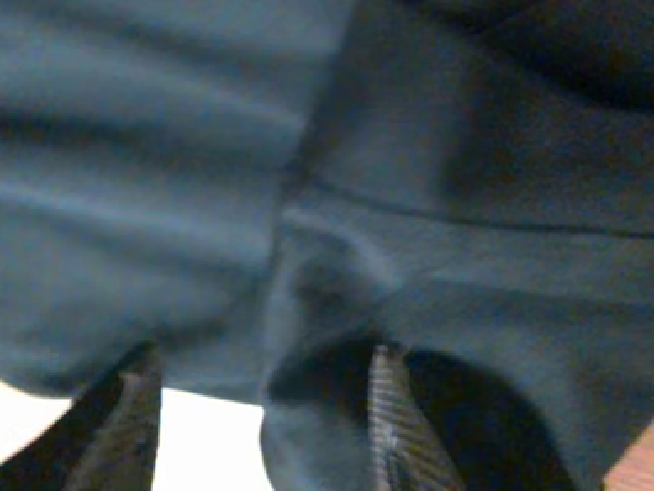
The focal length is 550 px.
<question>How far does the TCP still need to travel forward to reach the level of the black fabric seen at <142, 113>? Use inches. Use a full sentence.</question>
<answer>Along the tool axis, the black fabric seen at <142, 113> sits beyond the tool tip by 4in.</answer>
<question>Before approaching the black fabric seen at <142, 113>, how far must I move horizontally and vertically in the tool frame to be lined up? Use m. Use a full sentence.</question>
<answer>To center the black fabric seen at <142, 113> on the tool axis, the gripper moves 0.04m left and 0.02m up.</answer>
